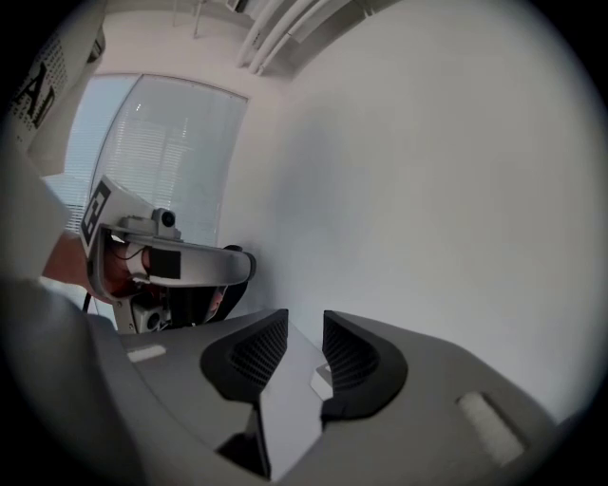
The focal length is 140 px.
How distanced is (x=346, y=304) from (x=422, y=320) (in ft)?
0.696

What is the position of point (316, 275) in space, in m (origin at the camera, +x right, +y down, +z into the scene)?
(0.043, 0.127, 0.516)

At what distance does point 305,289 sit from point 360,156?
51.7 centimetres

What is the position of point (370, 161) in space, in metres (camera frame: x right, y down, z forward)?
(0.185, -0.227, 0.359)

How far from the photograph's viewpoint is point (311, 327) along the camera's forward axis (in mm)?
518

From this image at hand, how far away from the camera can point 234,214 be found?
105.8cm

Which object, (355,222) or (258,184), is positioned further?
(258,184)

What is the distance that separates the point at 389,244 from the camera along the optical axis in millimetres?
315

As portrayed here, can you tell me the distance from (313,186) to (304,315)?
1.761ft

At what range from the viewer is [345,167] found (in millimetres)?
433

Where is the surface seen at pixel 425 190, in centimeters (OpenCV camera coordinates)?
(25.9, -11.0, 24.7)

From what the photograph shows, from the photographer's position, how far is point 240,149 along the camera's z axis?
3.285 feet

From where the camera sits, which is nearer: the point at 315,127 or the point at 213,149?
the point at 315,127

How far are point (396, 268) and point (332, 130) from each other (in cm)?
55.4

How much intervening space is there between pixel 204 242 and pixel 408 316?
48.74 inches

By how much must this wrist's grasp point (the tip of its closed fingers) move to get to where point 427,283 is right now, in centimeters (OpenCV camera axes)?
(26.0, 3.4, 12.9)

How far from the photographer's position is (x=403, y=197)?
28.9cm

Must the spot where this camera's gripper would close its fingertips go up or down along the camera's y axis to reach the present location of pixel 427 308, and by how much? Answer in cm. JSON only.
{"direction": "down", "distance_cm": 8.7}

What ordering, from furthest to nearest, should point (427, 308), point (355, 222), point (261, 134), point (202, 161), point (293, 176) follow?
point (261, 134), point (202, 161), point (293, 176), point (355, 222), point (427, 308)

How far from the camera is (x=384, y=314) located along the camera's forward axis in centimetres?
30.6

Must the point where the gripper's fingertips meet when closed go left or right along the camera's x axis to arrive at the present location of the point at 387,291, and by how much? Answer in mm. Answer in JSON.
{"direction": "right", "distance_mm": 205}

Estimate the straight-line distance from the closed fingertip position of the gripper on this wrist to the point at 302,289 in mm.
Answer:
497

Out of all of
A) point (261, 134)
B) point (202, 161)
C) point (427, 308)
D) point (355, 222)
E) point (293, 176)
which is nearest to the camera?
point (427, 308)

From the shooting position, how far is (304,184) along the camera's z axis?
61.6cm

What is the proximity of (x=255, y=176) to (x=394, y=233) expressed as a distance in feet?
3.791

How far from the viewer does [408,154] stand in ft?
0.890

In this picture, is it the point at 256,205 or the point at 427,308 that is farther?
the point at 256,205
